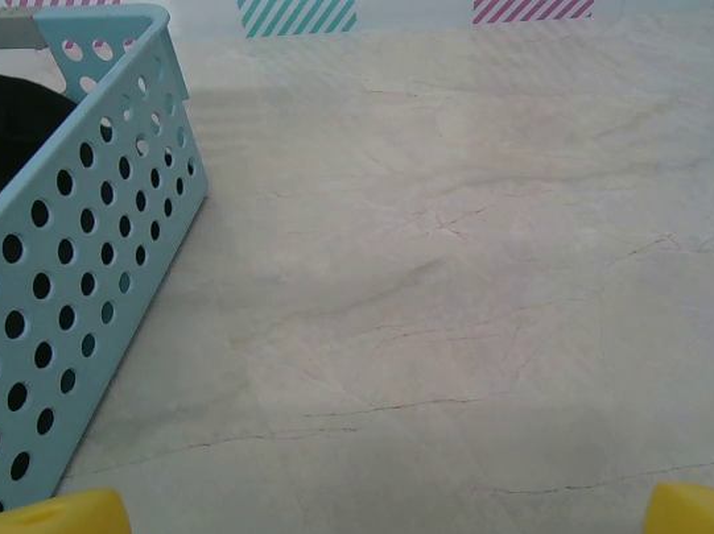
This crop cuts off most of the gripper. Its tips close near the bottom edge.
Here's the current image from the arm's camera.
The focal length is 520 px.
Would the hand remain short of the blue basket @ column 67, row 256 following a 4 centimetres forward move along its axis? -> Yes
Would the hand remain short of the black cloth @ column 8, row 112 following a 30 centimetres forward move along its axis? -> No
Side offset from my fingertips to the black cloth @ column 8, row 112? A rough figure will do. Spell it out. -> Left: fourteen centimetres
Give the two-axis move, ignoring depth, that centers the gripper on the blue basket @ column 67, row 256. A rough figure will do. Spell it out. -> Left: ten centimetres and up: two centimetres
